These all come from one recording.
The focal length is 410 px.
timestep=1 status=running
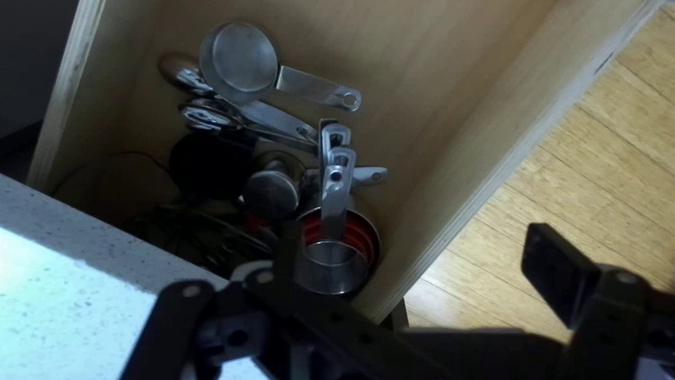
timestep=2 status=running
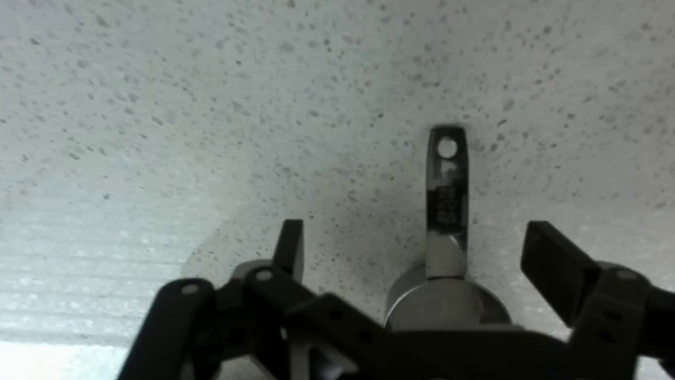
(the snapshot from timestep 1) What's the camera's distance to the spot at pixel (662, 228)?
1.139 meters
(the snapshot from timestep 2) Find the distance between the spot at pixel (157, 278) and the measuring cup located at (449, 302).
0.163 meters
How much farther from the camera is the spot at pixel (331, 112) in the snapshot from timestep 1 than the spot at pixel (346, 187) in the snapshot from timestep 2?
0.129 meters
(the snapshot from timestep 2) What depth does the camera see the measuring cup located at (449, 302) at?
0.194 meters
